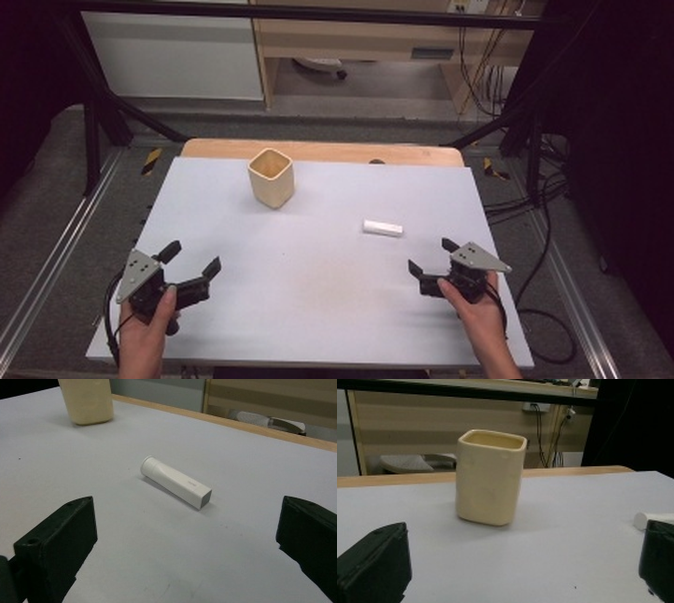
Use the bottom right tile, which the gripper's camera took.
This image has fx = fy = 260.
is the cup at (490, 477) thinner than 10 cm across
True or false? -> true
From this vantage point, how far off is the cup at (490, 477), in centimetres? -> approx. 30.9 cm
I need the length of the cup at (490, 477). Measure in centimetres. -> approx. 13.0 cm
